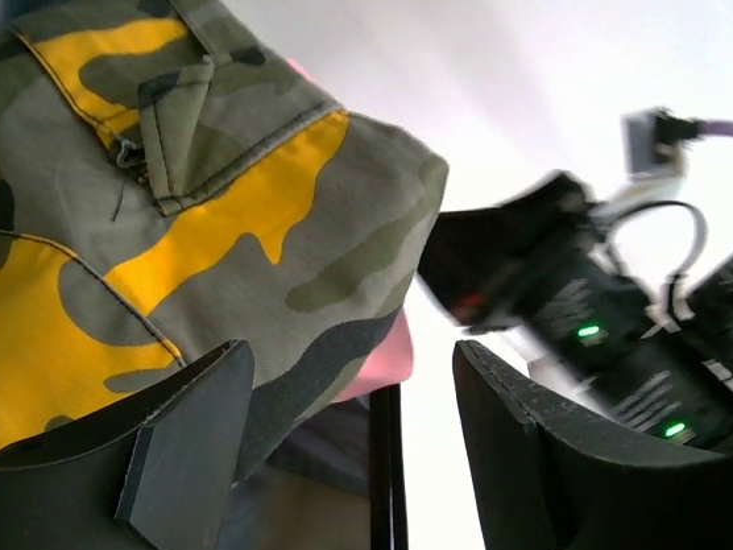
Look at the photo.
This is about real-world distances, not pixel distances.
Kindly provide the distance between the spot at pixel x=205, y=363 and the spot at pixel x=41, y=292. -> About 9.3 cm.
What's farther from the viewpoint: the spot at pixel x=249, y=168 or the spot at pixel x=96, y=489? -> The spot at pixel x=249, y=168.
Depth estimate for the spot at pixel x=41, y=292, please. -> About 17.8 cm.
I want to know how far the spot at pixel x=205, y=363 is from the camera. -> About 12.3 cm.
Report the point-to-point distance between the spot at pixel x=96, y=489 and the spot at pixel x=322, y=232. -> About 15.1 cm.
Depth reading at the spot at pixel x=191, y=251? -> About 20.0 cm.
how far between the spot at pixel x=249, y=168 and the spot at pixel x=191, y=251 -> About 4.3 cm.
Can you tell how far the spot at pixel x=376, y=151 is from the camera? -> About 22.0 cm.
